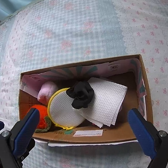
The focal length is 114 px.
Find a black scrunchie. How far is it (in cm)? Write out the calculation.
Position in the image: (80, 95)
Endpoints: (73, 101), (92, 88)
Size in pixels = sqrt((92 - 73)^2 + (101 - 88)^2) = 23 px
True size: about 5.3 cm
Depth = focal length * true size / size in pixels = 114 * 5.3 / 23 = 26.3 cm
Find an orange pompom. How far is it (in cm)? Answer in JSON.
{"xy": [43, 115], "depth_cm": 27.1}
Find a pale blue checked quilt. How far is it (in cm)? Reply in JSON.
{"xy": [101, 25], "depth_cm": 36.7}
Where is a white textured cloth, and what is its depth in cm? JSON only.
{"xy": [106, 101], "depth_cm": 24.3}
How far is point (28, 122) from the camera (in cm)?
9.2
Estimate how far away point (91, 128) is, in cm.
26.5
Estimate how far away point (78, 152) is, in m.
0.289
